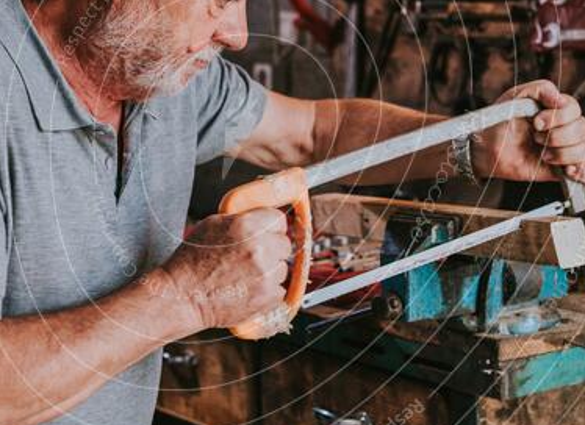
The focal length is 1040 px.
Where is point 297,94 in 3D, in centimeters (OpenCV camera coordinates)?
(1, -29, 257)

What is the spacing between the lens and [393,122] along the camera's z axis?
1.66 metres

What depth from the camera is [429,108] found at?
223cm

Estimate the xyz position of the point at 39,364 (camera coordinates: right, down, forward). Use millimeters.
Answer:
(-270, 163, 1100)

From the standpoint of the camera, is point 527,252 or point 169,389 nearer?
point 527,252

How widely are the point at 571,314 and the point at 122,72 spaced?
31.4 inches

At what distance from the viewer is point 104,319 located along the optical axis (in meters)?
1.12

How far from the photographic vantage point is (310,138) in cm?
171

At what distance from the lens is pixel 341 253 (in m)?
1.91

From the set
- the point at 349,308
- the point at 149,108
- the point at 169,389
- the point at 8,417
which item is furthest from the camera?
the point at 169,389

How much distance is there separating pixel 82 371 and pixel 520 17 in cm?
128

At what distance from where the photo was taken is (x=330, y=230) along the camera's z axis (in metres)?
1.81

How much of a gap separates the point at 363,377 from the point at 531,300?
28 centimetres

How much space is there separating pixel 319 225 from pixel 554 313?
1.29 ft

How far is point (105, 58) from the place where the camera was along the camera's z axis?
4.11ft

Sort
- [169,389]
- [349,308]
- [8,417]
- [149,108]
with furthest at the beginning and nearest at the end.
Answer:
[169,389] > [349,308] > [149,108] > [8,417]

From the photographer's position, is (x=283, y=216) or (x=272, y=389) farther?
(x=272, y=389)

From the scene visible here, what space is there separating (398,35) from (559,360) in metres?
1.03

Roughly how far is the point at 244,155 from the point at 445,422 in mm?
512

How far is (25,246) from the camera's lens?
3.96 ft

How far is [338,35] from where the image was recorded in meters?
2.45

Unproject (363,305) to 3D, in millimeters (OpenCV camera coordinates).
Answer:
(111, 146, 1640)

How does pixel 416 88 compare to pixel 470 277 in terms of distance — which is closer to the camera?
pixel 470 277
